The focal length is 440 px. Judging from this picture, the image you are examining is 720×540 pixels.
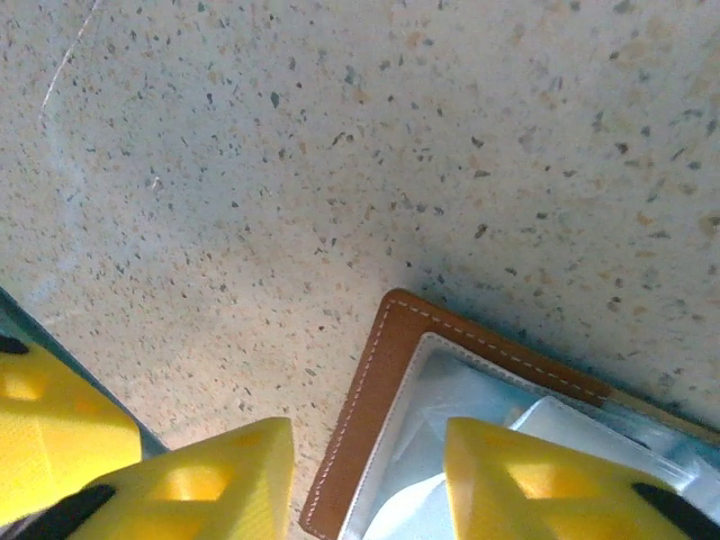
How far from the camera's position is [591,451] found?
0.10 meters

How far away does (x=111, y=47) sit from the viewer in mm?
162

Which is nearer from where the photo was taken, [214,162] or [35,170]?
[214,162]

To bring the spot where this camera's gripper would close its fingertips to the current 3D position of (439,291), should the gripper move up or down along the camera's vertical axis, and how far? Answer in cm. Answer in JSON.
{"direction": "up", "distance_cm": 3.0}

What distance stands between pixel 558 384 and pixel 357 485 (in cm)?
6.8

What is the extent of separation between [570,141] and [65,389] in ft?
0.44

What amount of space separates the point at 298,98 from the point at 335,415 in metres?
0.11

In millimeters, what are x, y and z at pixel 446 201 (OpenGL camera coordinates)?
(22, 19, -116)

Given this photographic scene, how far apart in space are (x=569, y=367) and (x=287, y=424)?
0.07 metres

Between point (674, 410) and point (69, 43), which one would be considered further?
point (69, 43)

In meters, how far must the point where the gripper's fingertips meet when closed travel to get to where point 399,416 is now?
0.03

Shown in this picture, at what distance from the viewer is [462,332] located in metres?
0.11

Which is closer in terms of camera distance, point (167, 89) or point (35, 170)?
point (167, 89)

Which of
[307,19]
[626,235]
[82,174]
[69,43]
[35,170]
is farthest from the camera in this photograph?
[35,170]

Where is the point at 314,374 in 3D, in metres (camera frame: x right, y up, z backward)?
(-0.017, -0.036, -0.160)

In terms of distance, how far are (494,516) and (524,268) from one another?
6.4cm

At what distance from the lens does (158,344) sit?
208 millimetres

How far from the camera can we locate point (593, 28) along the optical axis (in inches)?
3.49

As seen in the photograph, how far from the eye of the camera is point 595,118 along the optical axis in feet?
0.30

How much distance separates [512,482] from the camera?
64mm

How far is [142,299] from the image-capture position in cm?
20.3

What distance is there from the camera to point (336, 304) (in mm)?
144

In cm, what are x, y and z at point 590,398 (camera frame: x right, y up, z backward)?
(5.3, -2.9, -10.1)

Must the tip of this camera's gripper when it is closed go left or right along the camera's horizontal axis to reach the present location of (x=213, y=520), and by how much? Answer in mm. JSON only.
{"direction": "left", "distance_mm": 20}

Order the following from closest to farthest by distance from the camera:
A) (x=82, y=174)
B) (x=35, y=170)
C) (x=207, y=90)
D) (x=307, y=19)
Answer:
(x=307, y=19), (x=207, y=90), (x=82, y=174), (x=35, y=170)

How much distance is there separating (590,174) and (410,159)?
1.71 inches

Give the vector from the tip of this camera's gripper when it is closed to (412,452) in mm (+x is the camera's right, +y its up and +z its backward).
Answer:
(13, -15, -28)
